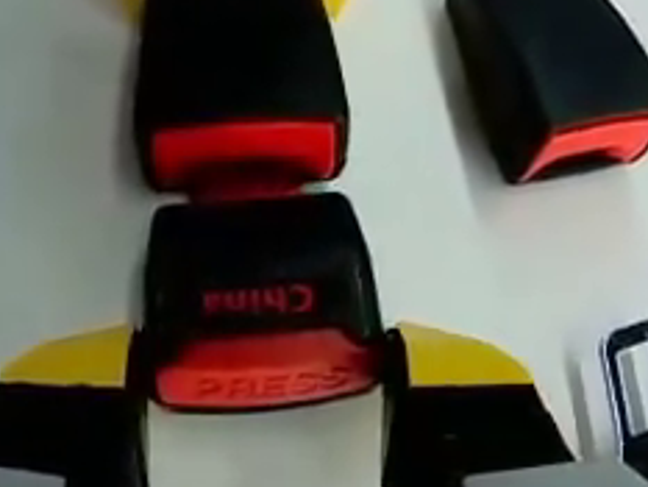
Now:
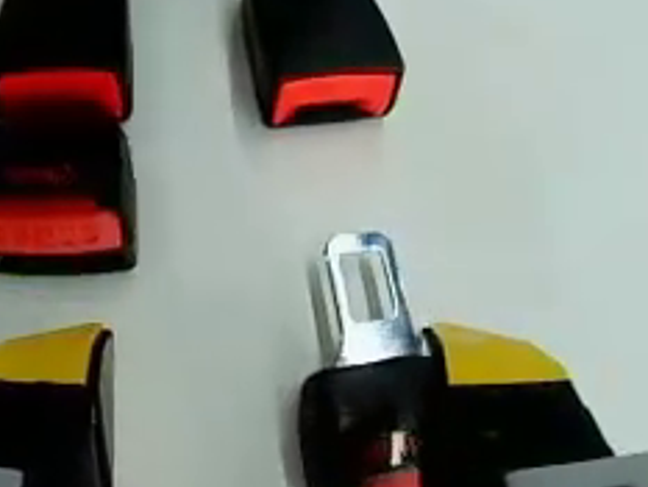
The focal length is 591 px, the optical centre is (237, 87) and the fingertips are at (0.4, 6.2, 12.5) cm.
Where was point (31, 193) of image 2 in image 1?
[250, 330]
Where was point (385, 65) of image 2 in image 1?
out of view
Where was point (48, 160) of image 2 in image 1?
[264, 271]
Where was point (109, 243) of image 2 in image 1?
[358, 383]
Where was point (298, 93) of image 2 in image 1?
[559, 144]
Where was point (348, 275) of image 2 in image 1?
[621, 378]
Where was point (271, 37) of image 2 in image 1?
[521, 73]
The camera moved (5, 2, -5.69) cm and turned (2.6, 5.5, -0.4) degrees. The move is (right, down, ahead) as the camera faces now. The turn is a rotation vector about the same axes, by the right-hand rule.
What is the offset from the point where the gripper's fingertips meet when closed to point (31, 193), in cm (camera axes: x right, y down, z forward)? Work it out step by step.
In image 1: (250, 330)
Lens distortion: noticeable, but triangulation still works here
Corrected for the turn = (250, 330) rotated by (-2.6, -5.5, 0.4) degrees = (191, 363)
Disparity in y = 363 - 193 = 170 px
Pixels from centre = 363 - 87 = 276 px
Depth = (focal length * move down - pixels from centre * move ahead) / disparity = (591 * 2 - 276 * (-5.69)) / 170 = (1182 - (-1570.44)) / 170 = 2752.44 / 170 = 16.2 cm
Right of the camera: about -6.0 cm
Down from the camera: about 3.1 cm
Offset = (right, down, depth) - fingertips = (-6.0, 3.1, 16.2) - (0.4, 6.2, 12.5) = (-6.4, -3.1, 3.7) cm
If I closed now, would that point be between the fingertips? no
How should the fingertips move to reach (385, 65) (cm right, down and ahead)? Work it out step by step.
In image 1: out of view, so can't triangulate
Estimated depth: about 20.2 cm
Right of the camera = (x - centre x) * depth / focal length = (385 - 237) * 20.2 / 591 = 5.1 cm
Down from the camera = (y - centre y) * depth / focal length = (65 - 87) * 20.2 / 591 = -0.8 cm
Offset = (right, down, depth) - fingertips = (5.1, -0.8, 20.2) - (0.4, 6.2, 12.5) = (4.7, -7.0, 7.7) cm
If I closed now, would that point be between the fingertips? no
